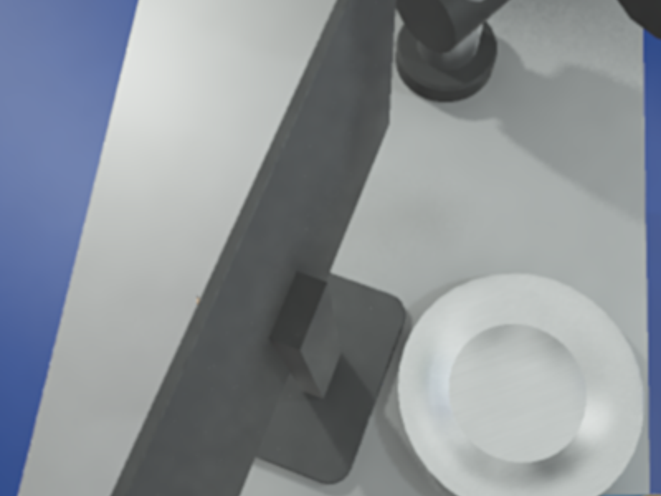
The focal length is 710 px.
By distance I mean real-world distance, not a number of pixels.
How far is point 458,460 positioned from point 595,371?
18.1cm

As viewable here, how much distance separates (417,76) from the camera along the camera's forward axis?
0.869 m

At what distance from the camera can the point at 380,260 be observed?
830mm

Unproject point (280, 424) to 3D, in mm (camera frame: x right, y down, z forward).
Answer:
(-54, 190, 764)

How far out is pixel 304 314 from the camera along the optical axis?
525 millimetres

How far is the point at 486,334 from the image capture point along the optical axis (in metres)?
0.790

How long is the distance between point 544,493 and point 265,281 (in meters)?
0.437

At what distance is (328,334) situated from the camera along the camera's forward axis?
0.633 meters

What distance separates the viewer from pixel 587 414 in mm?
755

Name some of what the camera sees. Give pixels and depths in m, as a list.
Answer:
- plate (521, 395): 0.766 m
- monitor (242, 357): 0.469 m

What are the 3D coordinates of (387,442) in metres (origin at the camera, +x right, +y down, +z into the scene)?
(0.062, 0.209, 0.761)

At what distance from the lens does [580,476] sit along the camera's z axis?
0.726m

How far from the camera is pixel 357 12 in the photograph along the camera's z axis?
0.458 m
